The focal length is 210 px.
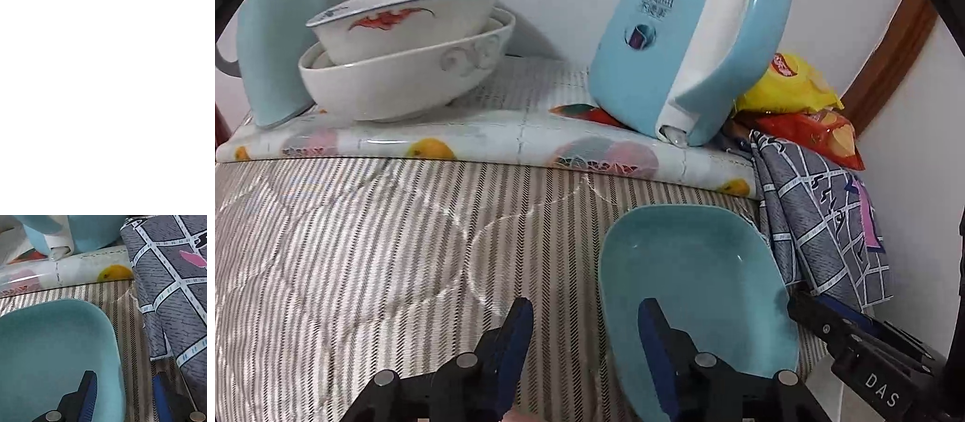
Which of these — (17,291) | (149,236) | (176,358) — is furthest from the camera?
(17,291)

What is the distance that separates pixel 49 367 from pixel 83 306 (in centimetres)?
6.3

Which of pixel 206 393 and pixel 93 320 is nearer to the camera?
pixel 206 393

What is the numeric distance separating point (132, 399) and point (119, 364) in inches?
1.47

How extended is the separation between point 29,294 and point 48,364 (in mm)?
101

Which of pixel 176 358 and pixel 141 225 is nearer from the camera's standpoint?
pixel 176 358

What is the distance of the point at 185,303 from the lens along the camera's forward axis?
12.6cm

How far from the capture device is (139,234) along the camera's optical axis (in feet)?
0.54

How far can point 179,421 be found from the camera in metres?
0.07

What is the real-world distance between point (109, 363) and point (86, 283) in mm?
101

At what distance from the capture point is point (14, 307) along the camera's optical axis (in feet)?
0.78

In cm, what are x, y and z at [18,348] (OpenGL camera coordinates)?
(-8.4, -2.9, -19.1)

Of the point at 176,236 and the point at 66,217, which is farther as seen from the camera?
the point at 66,217

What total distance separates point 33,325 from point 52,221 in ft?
0.33

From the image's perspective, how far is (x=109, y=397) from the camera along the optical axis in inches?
5.73

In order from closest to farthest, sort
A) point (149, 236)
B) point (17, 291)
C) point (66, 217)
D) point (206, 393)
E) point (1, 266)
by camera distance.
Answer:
1. point (206, 393)
2. point (149, 236)
3. point (66, 217)
4. point (17, 291)
5. point (1, 266)

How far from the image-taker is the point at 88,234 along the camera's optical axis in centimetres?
22.2

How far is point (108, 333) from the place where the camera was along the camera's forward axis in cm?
16.2

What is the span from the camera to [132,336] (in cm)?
18.7

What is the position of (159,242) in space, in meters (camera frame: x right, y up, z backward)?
(0.044, 0.063, -0.157)

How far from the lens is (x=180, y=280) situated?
0.435 feet

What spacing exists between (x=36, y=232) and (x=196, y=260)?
0.18 m

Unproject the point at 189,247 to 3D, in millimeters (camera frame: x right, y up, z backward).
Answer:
(71, 61, -159)
